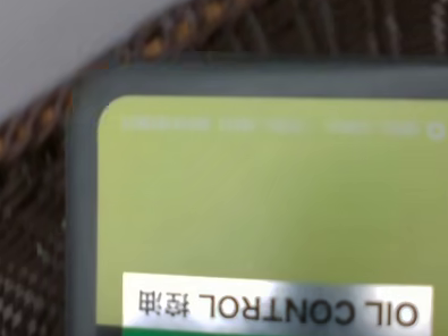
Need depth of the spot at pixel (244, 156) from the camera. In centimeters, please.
11.2 centimeters

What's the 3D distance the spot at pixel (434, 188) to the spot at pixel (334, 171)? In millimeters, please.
16 millimeters

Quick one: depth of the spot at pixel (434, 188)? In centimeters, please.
10.7 centimeters

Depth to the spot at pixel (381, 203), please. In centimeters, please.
10.8 centimeters

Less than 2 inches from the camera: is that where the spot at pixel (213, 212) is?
no

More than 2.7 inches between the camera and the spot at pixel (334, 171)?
yes

